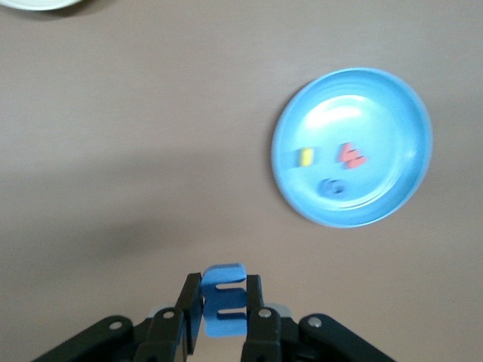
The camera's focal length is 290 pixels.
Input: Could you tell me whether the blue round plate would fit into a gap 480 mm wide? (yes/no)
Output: Yes
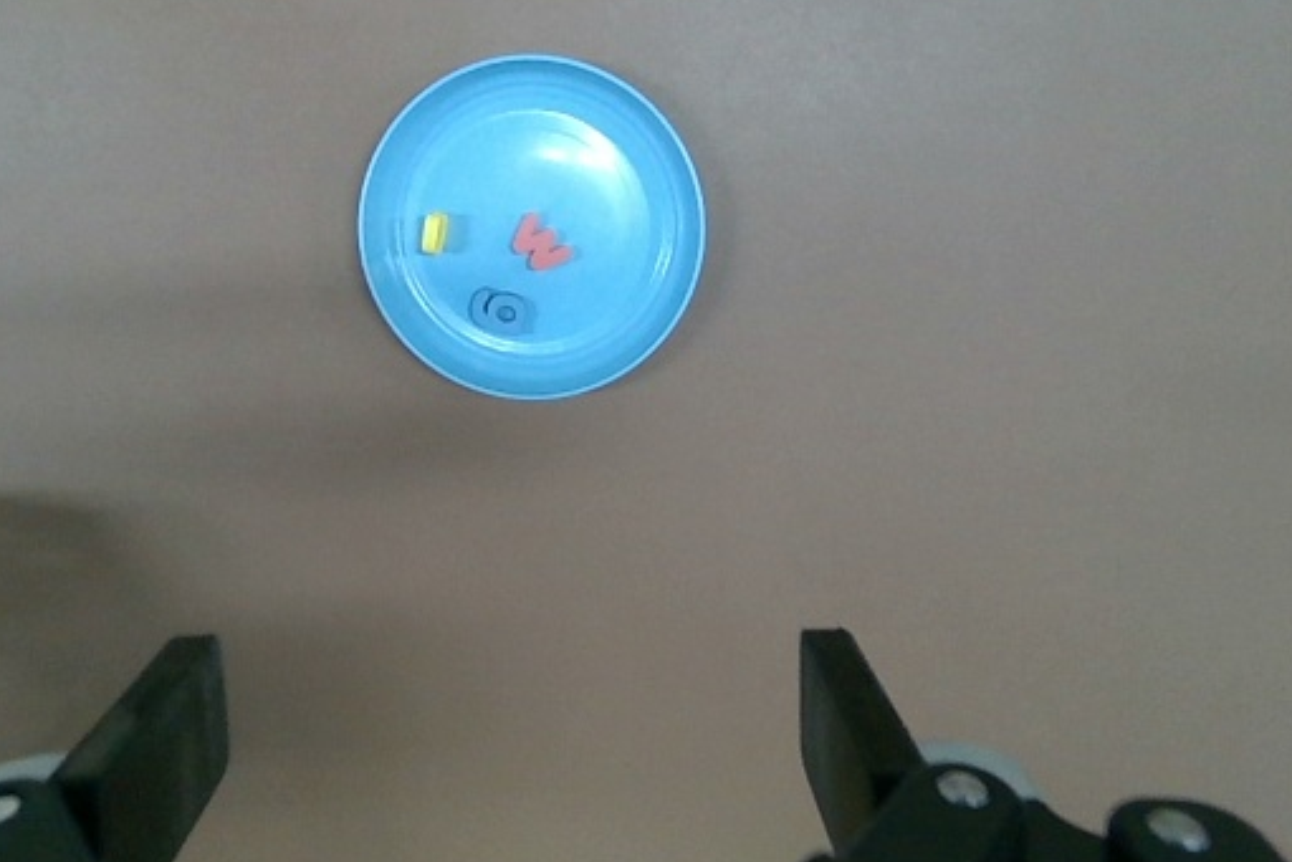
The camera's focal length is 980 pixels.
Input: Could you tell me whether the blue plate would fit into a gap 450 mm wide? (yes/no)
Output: Yes
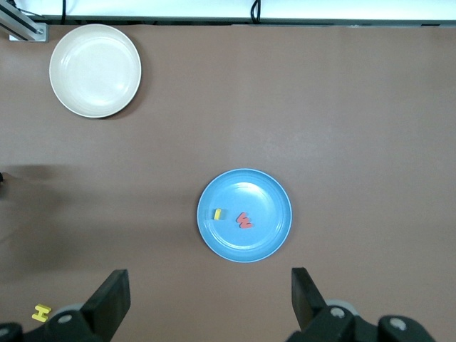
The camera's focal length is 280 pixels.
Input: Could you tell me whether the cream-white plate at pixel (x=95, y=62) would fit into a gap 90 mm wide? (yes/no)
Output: No
